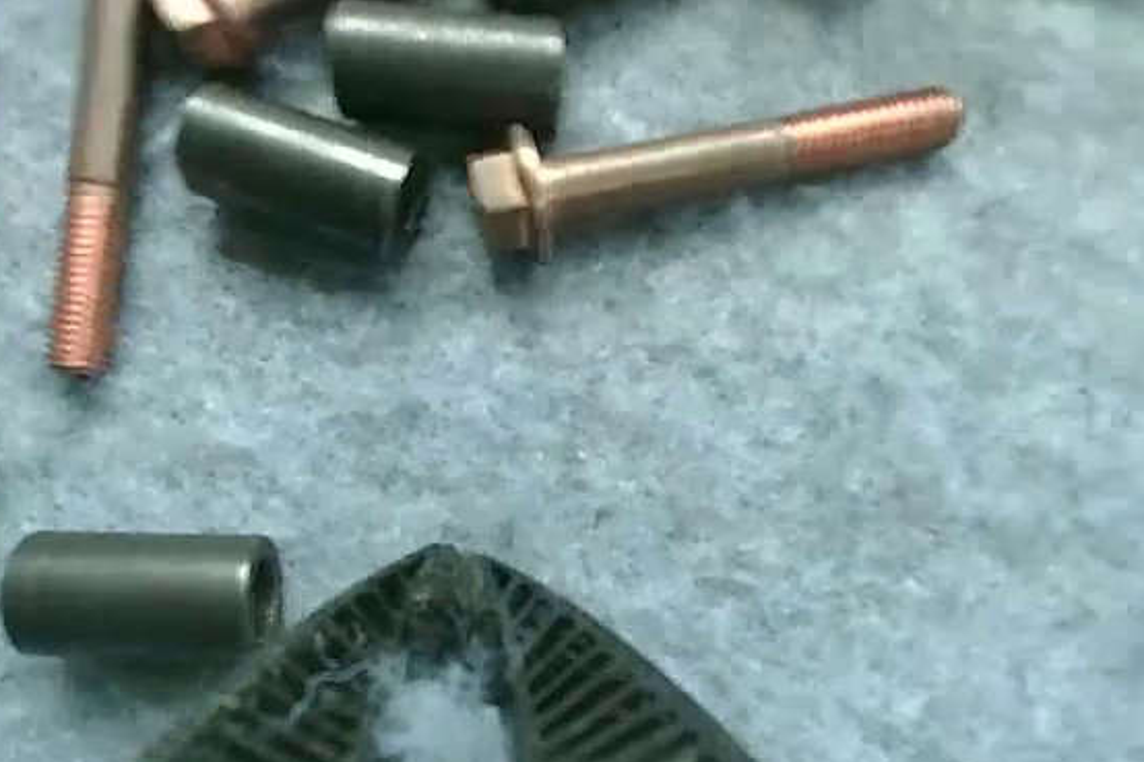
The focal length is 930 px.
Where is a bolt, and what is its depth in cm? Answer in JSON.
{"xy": [533, 199], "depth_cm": 13.2}
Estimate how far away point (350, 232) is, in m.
0.136
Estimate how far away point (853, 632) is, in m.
0.135
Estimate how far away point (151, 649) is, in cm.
12.6
